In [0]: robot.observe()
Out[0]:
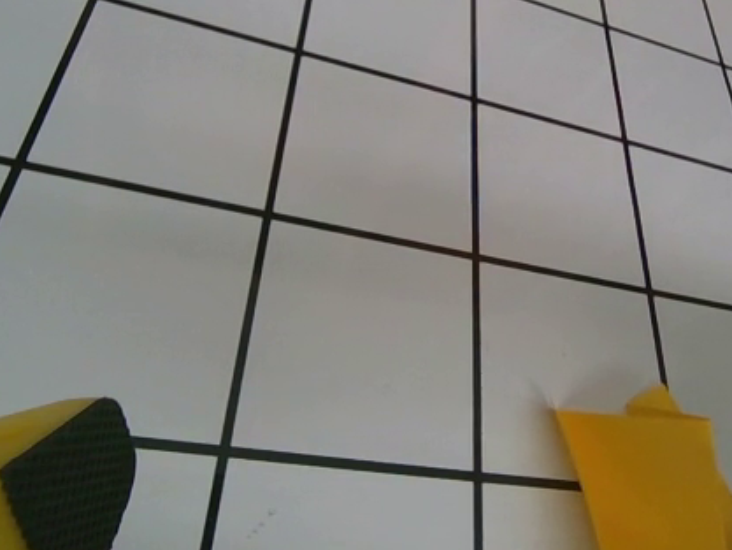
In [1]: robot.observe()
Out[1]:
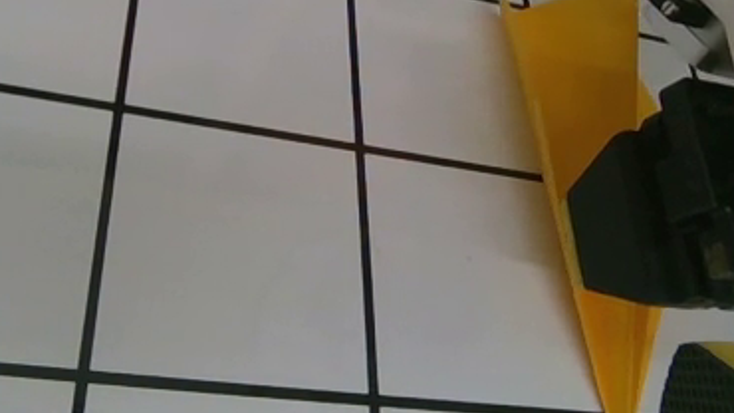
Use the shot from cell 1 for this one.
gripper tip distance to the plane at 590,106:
296 mm
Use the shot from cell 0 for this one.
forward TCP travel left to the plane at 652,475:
132 mm
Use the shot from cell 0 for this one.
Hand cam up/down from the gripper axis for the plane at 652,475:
down
